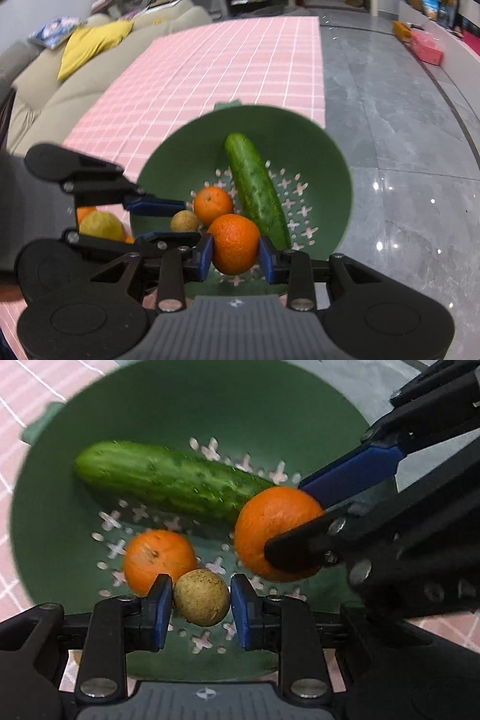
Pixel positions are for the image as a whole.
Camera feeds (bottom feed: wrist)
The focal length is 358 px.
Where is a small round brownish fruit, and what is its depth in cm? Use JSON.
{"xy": [202, 598], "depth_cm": 13.5}
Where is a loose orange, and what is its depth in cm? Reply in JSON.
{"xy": [156, 557], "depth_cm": 18.3}
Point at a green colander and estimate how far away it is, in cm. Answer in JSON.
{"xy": [204, 370], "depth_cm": 21.8}
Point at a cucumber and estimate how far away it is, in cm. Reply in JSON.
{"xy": [166, 480], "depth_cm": 19.1}
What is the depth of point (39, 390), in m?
0.325
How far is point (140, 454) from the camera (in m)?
0.194
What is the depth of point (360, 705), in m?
0.051
